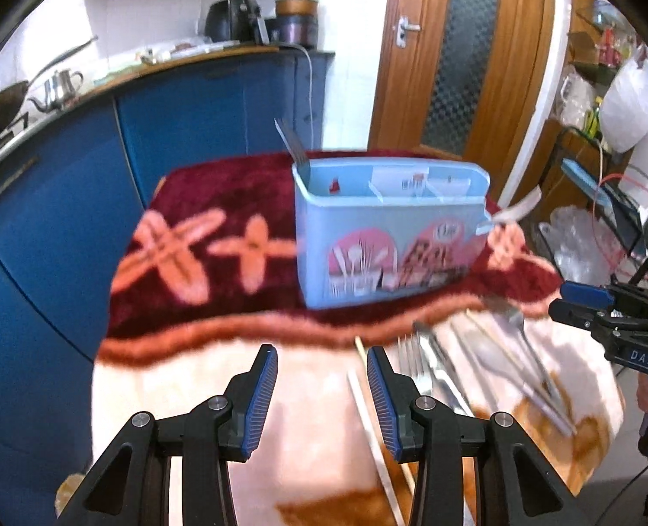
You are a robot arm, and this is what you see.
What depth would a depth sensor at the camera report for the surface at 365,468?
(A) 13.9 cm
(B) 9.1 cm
(A)
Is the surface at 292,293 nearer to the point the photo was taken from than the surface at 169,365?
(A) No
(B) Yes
(A)
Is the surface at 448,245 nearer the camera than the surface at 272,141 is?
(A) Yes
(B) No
(A)
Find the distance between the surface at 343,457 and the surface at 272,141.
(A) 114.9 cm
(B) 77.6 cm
(A)
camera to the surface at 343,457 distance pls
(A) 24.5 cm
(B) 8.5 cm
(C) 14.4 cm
(C)
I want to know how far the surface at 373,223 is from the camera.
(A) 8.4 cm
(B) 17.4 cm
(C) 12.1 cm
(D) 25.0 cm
(B)
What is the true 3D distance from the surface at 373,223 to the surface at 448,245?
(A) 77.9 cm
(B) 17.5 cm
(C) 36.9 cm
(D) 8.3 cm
(D)
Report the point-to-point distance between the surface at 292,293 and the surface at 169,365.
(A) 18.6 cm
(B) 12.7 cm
(B)
